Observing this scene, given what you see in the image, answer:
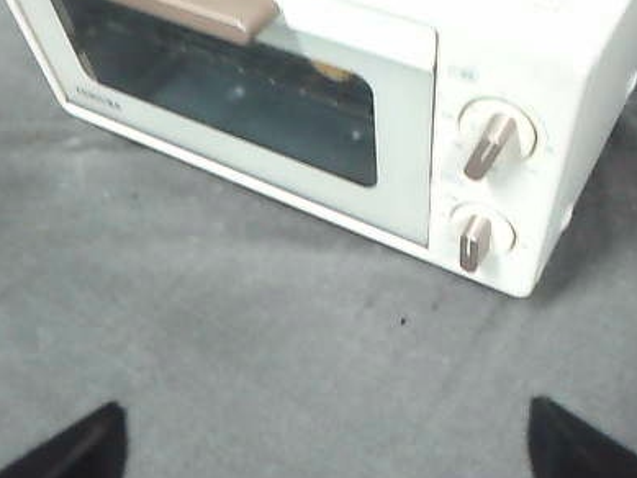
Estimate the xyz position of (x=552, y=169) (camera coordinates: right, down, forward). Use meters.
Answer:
(0.106, -0.032, 0.335)

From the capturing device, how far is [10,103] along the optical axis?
606 millimetres

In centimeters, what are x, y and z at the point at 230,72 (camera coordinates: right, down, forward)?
(-5.2, -9.7, 43.3)

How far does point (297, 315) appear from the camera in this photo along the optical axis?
468mm

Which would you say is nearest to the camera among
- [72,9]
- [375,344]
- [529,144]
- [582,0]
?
[582,0]

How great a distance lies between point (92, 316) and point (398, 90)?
0.256 m

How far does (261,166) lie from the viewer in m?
0.487

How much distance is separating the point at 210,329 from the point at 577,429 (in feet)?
1.237

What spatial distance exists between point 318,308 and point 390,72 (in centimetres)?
17.6

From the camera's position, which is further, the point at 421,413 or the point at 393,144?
the point at 421,413

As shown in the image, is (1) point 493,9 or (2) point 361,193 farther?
(2) point 361,193

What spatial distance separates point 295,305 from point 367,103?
0.500 feet

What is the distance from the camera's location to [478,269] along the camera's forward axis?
1.398ft

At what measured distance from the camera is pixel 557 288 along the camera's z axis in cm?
46.1

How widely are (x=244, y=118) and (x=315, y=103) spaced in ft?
0.226

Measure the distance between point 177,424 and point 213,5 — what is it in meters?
0.236

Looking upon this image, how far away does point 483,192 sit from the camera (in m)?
0.371

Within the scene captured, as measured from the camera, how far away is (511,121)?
32.3 centimetres

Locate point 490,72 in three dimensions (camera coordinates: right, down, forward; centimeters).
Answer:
(7.3, -7.1, 31.4)

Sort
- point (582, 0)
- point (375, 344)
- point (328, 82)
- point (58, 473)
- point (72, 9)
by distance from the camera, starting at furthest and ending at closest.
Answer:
1. point (72, 9)
2. point (375, 344)
3. point (328, 82)
4. point (582, 0)
5. point (58, 473)

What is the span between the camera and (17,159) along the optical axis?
1.866 ft

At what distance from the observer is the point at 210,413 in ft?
1.426
